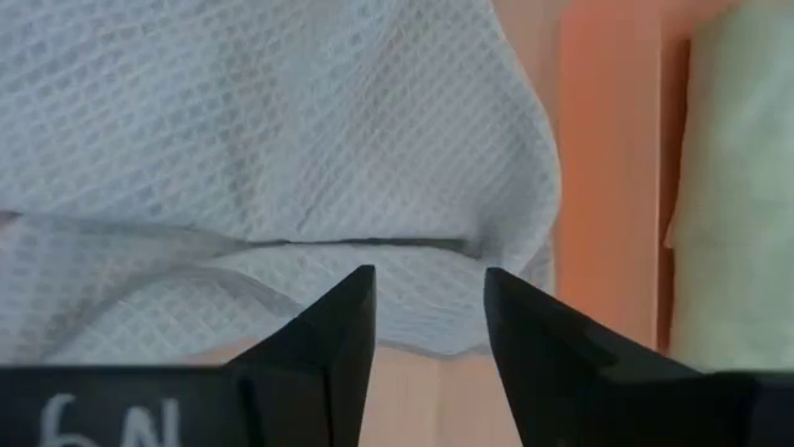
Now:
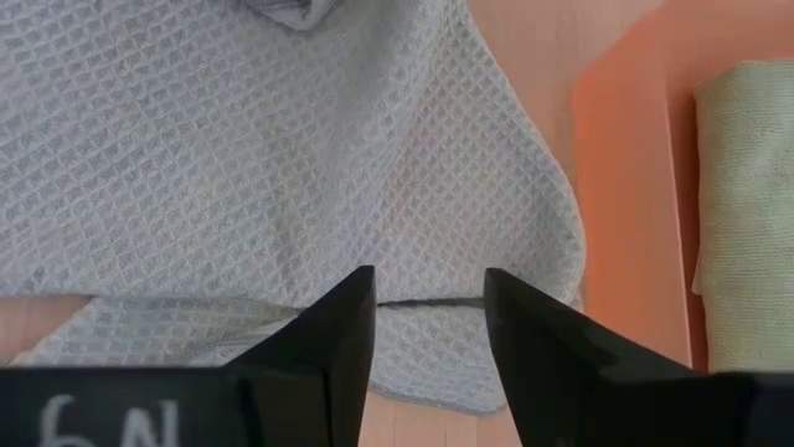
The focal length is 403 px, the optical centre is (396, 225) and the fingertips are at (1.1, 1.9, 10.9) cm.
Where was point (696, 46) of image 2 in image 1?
out of view
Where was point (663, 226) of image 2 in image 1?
[641, 168]
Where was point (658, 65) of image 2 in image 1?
[655, 8]
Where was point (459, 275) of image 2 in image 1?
[427, 214]
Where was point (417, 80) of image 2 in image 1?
out of view
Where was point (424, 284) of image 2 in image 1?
[389, 222]
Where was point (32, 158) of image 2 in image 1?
out of view
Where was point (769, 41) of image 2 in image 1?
out of view
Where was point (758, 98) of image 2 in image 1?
[756, 44]
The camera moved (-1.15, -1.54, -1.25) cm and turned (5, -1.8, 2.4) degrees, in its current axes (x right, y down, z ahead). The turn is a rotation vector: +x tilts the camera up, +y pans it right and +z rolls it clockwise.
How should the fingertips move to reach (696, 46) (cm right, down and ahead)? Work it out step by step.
Match in image 1: out of view, so can't triangulate
Depth by eye: about 23.1 cm
Right of the camera: about 17.5 cm
Down from the camera: about -10.4 cm
Offset = (right, down, depth) - fingertips = (17.5, -10.4, 23.1) - (1.1, 1.9, 10.9) = (16.4, -12.3, 12.2) cm
Would the fingertips close on that exact spot? no
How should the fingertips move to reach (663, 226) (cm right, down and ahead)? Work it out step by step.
Match in image 1: (641, 168)
Lens distortion: small
Corrected for the turn = (641, 168) rotated by (-5, 1.8, -2.4) degrees = (654, 192)
Disparity in y = 192 - 226 = -34 px
Pixels from centre = 192 - 225 = -33 px
Depth = (focal length * move down - pixels from centre * move ahead) / disparity = (403 * (-1.54) - (-33) * (-1.25)) / (-34) = (-620.62 - 41.25) / (-34) = -661.87 / (-34) = 19.5 cm
Right of the camera: about 13.1 cm
Down from the camera: about 0.1 cm
Offset = (right, down, depth) - fingertips = (13.1, 0.1, 19.5) - (1.1, 1.9, 10.9) = (12.0, -1.8, 8.6) cm
Would the fingertips close on that exact spot? no
